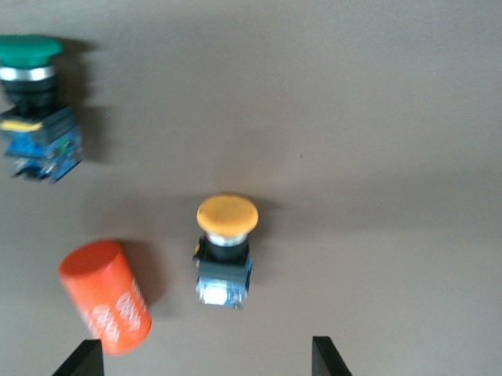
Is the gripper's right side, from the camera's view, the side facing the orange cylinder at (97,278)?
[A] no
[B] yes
A

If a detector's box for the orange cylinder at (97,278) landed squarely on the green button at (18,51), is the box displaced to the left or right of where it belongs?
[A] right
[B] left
B

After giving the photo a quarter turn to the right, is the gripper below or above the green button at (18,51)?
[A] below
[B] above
A

